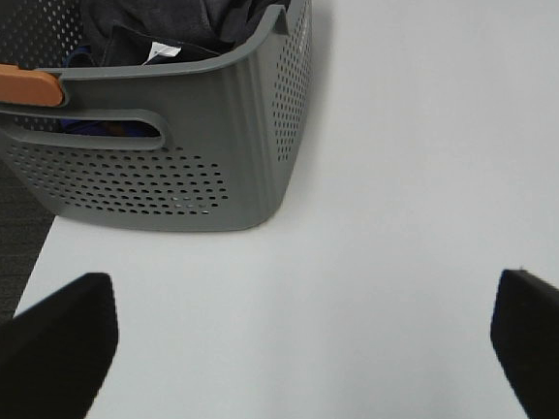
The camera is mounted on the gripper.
In the image, should the grey perforated basket seen at (191, 151) move up or down to reach the dark towel seen at (180, 17)?
up

To place the grey perforated basket seen at (191, 151) at the horizontal centre of the image, should we move it left or right?
right

Do the gripper's fingertips sit more than 50 centimeters away from the small white tag seen at (165, 51), measured in a straight line? Reply YES or NO.
NO

The dark towel seen at (180, 17) right or left of gripper?
left

